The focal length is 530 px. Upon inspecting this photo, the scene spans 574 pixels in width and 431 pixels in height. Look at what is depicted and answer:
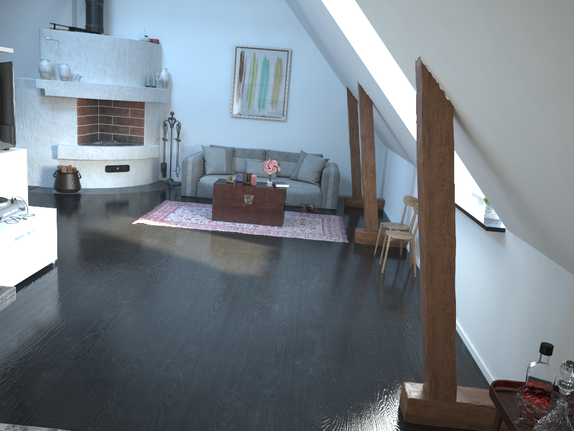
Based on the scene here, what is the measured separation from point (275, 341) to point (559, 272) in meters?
1.85

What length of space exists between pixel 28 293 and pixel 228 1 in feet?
20.8

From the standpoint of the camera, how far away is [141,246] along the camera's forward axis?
18.1ft

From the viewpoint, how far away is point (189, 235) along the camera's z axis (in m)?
6.06

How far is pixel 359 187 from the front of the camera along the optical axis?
27.6 feet

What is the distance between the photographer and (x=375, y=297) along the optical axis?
460 centimetres

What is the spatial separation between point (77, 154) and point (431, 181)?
22.0ft

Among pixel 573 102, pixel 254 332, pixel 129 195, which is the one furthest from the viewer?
pixel 129 195

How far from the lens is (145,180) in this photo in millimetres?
8953

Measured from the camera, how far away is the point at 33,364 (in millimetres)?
3076

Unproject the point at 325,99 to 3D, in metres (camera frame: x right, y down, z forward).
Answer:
(0.66, -1.96, 9.02)

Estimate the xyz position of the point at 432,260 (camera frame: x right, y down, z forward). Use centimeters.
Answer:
(72, 22, 263)

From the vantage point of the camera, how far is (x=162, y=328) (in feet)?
12.0

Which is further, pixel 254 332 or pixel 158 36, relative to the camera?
pixel 158 36

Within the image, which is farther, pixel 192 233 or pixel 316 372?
pixel 192 233

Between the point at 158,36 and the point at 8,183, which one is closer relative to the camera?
the point at 8,183

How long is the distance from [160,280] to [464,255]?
99.5 inches

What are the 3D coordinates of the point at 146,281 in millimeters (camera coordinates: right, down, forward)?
(-1209, 566, 4531)

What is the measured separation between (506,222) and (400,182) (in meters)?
4.10

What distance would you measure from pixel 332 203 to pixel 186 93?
3259 mm

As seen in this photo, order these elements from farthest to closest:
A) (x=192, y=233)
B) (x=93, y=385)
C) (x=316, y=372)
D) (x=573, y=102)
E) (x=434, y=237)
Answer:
(x=192, y=233) > (x=316, y=372) > (x=93, y=385) > (x=434, y=237) > (x=573, y=102)

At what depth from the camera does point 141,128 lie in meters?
8.73

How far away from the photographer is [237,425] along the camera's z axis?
267cm
